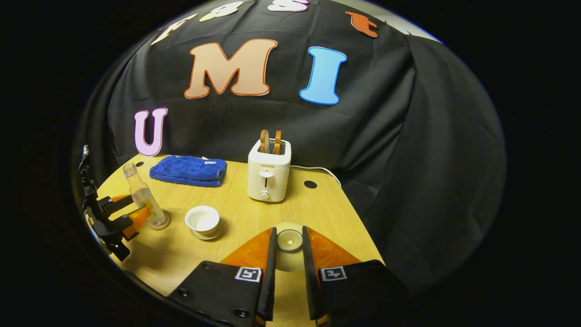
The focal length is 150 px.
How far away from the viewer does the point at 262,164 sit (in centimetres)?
38.0

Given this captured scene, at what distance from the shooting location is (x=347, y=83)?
467 millimetres

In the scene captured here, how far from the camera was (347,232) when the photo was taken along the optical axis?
35.7cm

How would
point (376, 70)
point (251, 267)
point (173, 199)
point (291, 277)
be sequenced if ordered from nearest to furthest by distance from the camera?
1. point (251, 267)
2. point (291, 277)
3. point (173, 199)
4. point (376, 70)

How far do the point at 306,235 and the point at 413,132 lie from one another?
27.20 inches

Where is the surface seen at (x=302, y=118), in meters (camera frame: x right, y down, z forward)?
(0.047, -0.225, 0.560)

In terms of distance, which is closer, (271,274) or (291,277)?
(271,274)

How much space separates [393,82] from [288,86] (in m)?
0.485

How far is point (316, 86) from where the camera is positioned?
0.484 m

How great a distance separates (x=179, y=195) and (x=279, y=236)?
44.3 centimetres

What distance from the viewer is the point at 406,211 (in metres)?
0.503

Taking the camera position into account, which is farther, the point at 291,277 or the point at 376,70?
the point at 376,70

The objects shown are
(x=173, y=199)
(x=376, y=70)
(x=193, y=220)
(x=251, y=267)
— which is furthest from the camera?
(x=376, y=70)

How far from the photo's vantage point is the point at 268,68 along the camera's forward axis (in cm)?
43.7

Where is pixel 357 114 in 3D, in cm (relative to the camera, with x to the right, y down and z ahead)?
(27.3, -25.1, 52.4)

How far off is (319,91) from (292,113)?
0.492 ft

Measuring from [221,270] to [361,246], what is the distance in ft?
1.239

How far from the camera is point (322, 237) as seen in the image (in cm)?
11.8

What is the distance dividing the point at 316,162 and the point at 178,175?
1.920ft

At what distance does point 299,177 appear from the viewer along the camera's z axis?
0.614 metres

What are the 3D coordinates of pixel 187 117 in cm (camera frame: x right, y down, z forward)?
(-48.1, -26.3, 51.0)

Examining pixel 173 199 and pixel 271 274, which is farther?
pixel 173 199

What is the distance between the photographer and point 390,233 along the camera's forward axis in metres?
0.561
